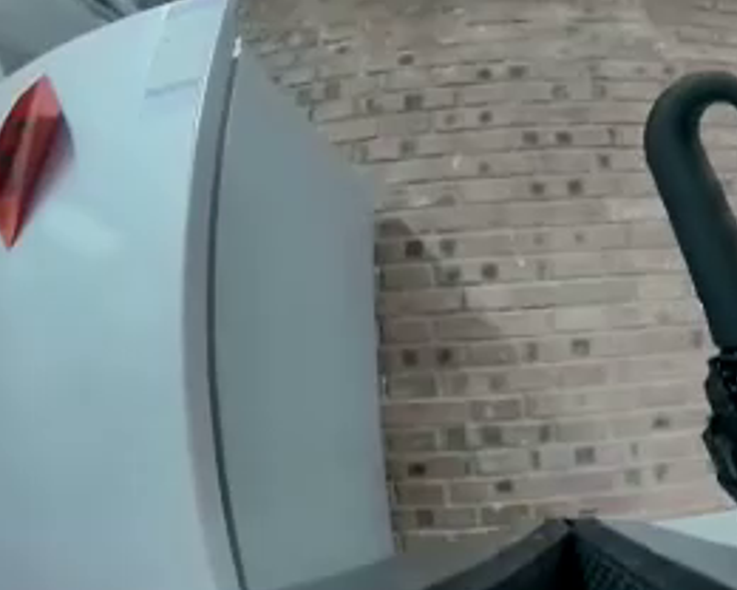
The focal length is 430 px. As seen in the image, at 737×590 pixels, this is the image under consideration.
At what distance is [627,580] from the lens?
6.6 centimetres

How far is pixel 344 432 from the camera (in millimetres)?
725

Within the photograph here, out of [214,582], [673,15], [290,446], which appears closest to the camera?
[214,582]

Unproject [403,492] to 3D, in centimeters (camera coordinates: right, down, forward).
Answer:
(5.7, 43.9, 93.7)

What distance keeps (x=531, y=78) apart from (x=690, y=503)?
3.552 ft

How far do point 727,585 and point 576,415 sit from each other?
0.874 metres

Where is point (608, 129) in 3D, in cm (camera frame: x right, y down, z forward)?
(51.7, -40.0, 85.0)

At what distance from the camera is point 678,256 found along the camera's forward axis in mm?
762

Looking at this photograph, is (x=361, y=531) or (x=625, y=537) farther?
(x=361, y=531)

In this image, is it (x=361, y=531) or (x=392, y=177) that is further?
(x=392, y=177)

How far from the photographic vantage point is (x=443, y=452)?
913mm

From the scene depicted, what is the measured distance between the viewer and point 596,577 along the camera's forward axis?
79mm

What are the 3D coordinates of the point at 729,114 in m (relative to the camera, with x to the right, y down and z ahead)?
(0.817, -0.471, 0.742)

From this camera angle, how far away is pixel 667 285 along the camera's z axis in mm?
768

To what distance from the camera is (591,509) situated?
0.783 meters

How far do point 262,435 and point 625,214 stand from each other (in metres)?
0.814

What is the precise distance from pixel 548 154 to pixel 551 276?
0.939ft

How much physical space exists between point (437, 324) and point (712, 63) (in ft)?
3.141

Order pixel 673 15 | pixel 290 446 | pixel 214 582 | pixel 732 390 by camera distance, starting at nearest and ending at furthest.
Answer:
pixel 732 390
pixel 214 582
pixel 290 446
pixel 673 15

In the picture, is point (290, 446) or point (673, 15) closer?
point (290, 446)

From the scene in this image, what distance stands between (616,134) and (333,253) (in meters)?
0.681

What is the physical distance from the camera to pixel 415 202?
99.2cm

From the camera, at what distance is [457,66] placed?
39.26 inches
